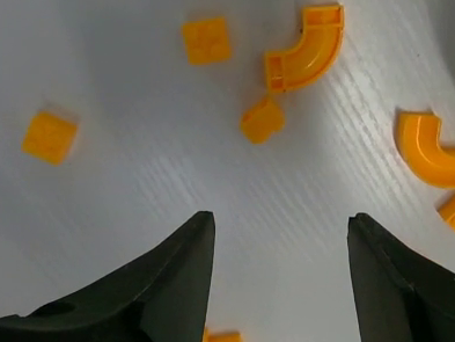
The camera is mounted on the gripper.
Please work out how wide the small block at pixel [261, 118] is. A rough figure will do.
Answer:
2 cm
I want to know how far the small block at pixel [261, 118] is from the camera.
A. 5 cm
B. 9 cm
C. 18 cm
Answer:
C.
